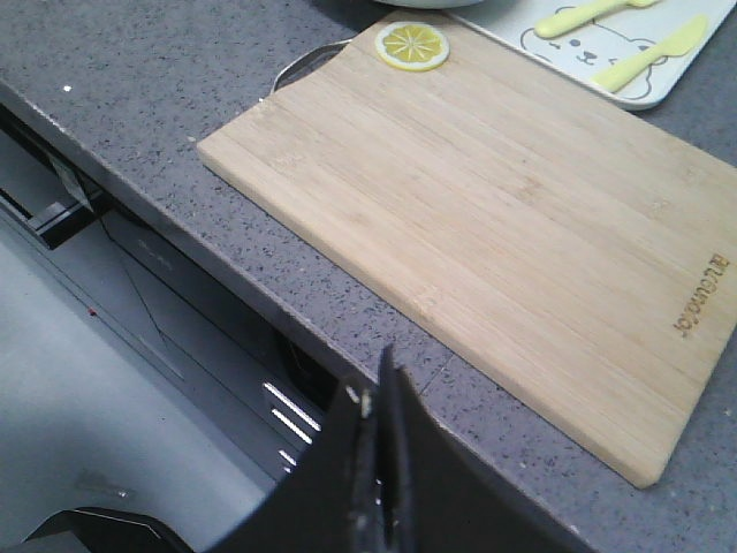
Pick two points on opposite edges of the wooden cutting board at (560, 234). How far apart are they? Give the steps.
Actual span ≈ 32.0 cm
Opposite edges: (327, 63), (720, 352)
Apparent span = √((720 − 327)² + (352 − 63)²) = 488 px
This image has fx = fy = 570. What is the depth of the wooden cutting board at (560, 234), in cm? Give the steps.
Distance = focal length × actual span / apparent span = 570 × 32.0 / 488 = 37.4 cm
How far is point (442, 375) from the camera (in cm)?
31.5
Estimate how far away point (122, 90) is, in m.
0.423
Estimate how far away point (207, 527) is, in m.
1.004
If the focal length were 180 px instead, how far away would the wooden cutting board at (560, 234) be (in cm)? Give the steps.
Distance = focal length × actual span / apparent span = 180 × 32.0 / 488 = 11.8 cm
